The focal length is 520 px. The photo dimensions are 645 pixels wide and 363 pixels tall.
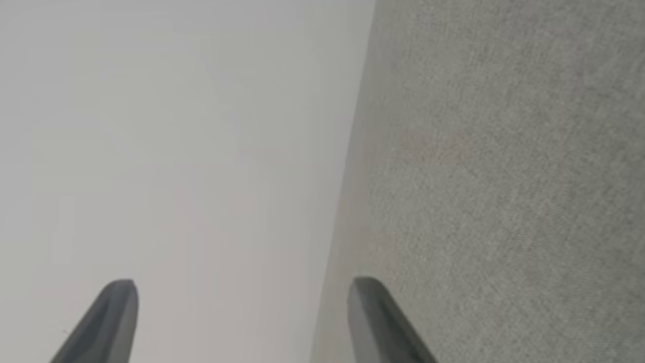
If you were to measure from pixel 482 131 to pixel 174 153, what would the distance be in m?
0.458

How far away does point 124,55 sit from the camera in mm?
553

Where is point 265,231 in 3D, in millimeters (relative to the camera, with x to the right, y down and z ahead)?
(-75, 67, 690)

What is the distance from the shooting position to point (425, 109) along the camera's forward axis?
0.912 ft

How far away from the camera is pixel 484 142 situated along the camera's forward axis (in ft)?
0.739

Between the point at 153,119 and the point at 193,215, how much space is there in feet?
0.457

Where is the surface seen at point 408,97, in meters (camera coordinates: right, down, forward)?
(0.046, -0.046, 0.302)

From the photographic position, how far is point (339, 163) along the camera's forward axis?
656 millimetres

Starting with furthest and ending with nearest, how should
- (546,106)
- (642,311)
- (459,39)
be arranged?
(459,39) > (546,106) > (642,311)

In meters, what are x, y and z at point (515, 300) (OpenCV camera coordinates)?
(0.069, 0.044, 0.204)

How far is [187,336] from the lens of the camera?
29.67 inches

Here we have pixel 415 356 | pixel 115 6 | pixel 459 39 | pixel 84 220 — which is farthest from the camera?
pixel 84 220

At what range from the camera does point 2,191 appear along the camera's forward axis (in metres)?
0.580

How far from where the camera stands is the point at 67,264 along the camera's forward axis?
2.131 ft

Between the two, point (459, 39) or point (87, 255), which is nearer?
point (459, 39)

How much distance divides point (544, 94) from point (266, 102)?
44.2 centimetres

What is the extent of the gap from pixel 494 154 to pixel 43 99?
0.512 m

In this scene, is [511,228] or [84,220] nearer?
[511,228]

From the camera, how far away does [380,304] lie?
0.098m

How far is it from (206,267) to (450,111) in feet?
1.704

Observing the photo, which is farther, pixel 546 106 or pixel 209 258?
pixel 209 258

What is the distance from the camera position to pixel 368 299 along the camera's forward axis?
99 mm

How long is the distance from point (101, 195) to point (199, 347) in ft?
0.961
